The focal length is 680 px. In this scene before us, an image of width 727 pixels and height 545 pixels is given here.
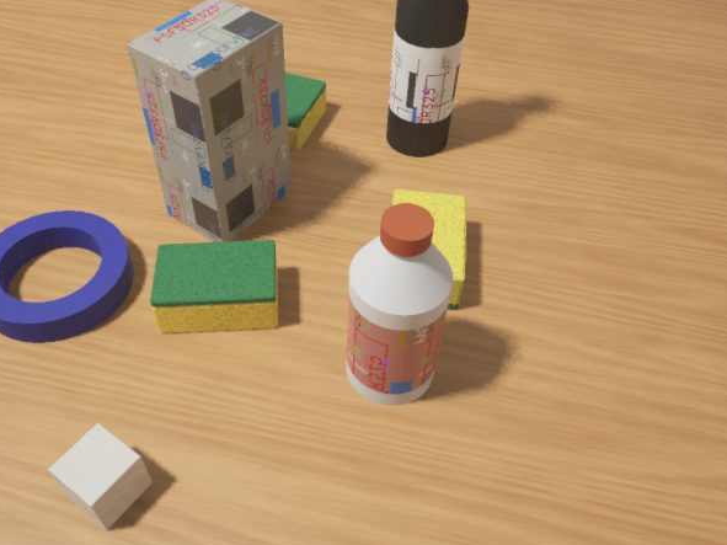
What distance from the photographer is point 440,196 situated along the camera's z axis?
1.831 ft

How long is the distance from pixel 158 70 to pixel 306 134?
0.213 meters

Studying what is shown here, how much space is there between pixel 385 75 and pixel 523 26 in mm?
201

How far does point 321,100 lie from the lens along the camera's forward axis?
2.187 feet

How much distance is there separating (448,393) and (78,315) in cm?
27.0

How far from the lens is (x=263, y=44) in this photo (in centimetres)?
48.2

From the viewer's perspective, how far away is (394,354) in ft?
1.400

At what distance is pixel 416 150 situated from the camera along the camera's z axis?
64.2 centimetres

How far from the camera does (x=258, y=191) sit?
567 millimetres

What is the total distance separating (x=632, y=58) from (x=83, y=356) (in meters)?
0.656

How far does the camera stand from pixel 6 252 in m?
0.520

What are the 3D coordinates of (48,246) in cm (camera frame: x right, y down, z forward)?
(-25.6, -2.1, 55.0)

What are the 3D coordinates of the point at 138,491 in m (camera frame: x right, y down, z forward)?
(-0.138, 0.135, 0.420)

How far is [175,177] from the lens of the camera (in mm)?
537

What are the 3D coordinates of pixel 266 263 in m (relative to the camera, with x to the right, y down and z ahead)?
(-0.072, -0.006, 0.503)

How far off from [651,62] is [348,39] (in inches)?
13.49

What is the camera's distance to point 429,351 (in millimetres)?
438
